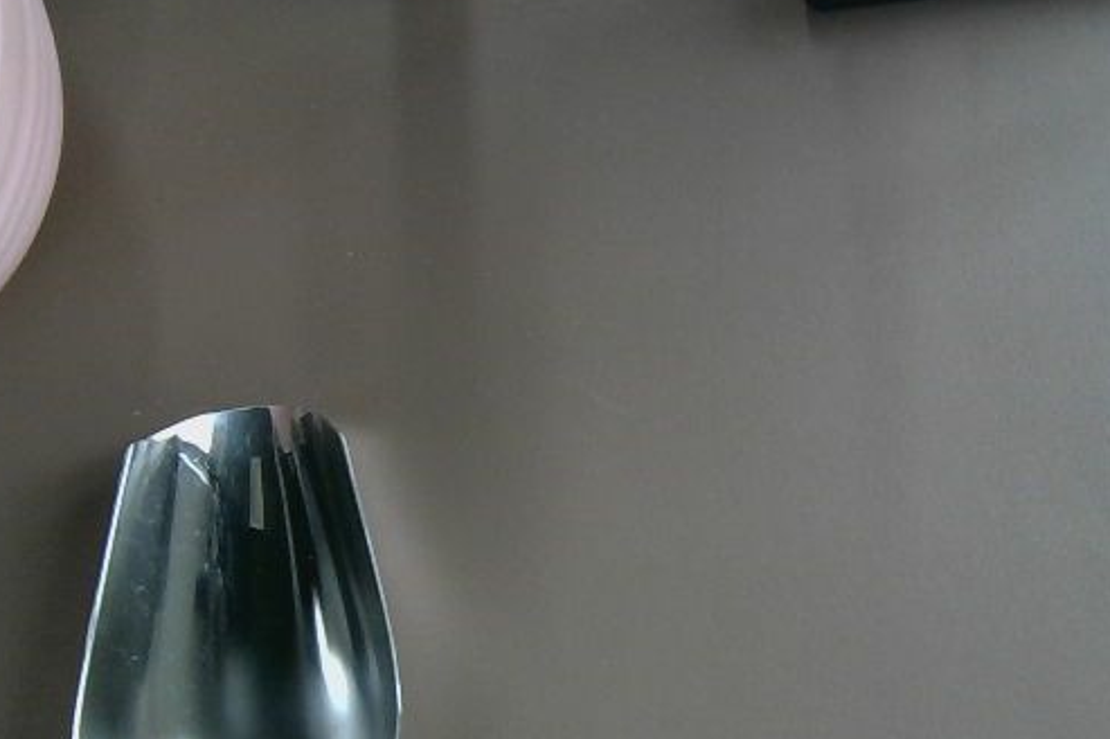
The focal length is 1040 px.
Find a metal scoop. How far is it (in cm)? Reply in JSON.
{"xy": [239, 701], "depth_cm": 31.7}
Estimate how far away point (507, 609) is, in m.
0.347
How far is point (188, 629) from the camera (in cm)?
31.9
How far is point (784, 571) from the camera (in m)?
0.347
